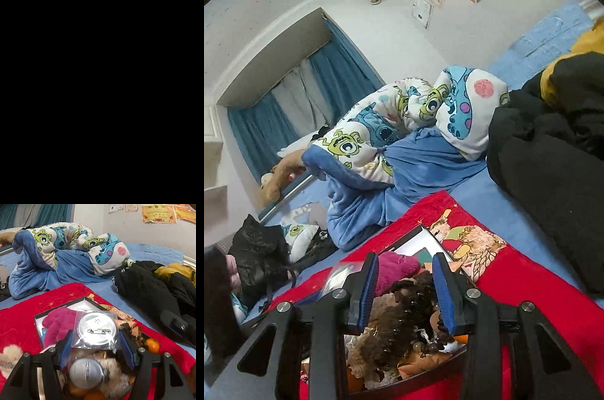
What's the range from the camera to the box at column 74, row 304? Roughly 34.2cm.
Tell me the distance between the bagged pin badge at column 97, row 329 and the box at column 74, row 304. Roughly 24.5cm.
The surface at column 65, row 362 — depth? Roughly 6.8cm.
Of the magenta plush at column 57, row 323 and the bagged pin badge at column 97, row 329, which lies nearer to the camera? The bagged pin badge.
What's the range from the camera to the surface at column 66, row 290? Roughly 50.5cm.
Which is closer: the surface at column 142, row 254, the surface at column 22, row 299? The surface at column 22, row 299.
